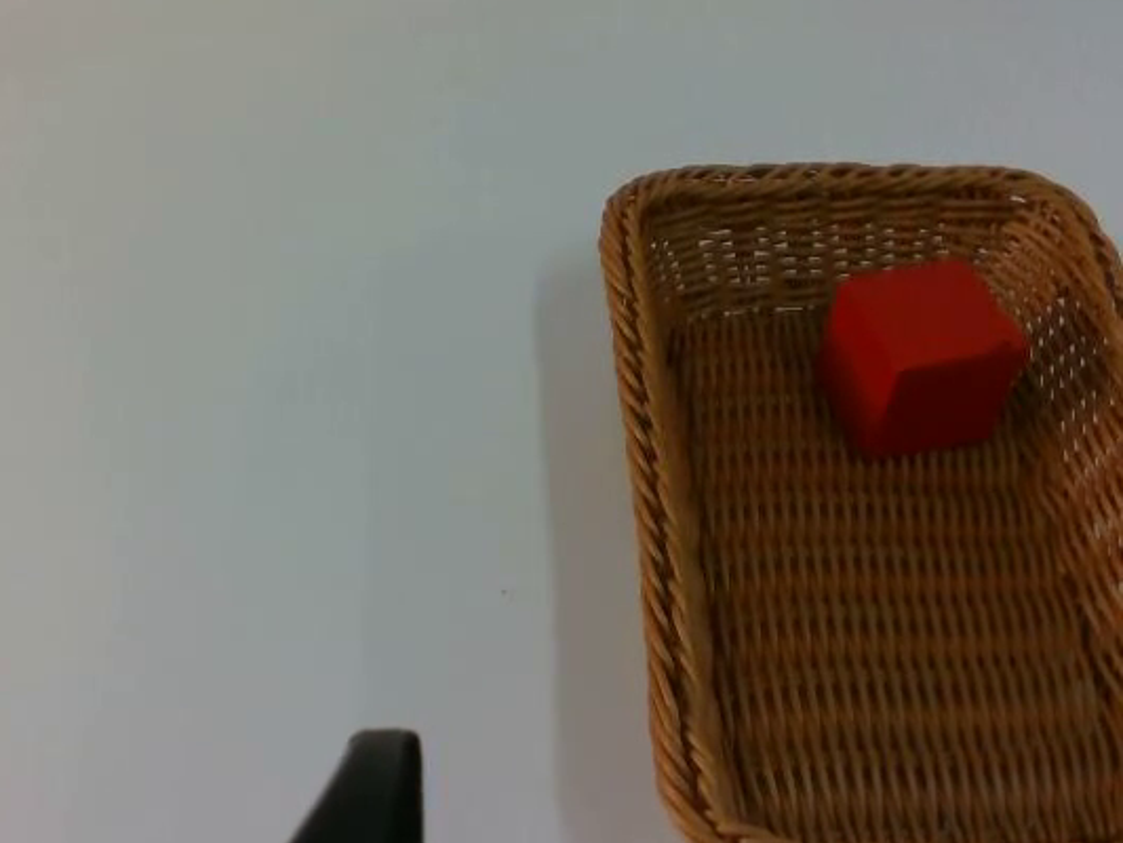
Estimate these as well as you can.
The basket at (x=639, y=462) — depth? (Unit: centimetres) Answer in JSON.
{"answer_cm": 42.9}
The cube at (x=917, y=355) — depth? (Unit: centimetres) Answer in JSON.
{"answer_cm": 45.1}
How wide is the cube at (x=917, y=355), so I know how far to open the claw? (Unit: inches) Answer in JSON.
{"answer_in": 2.9}
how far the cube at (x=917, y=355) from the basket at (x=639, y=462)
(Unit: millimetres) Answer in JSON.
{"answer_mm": 108}
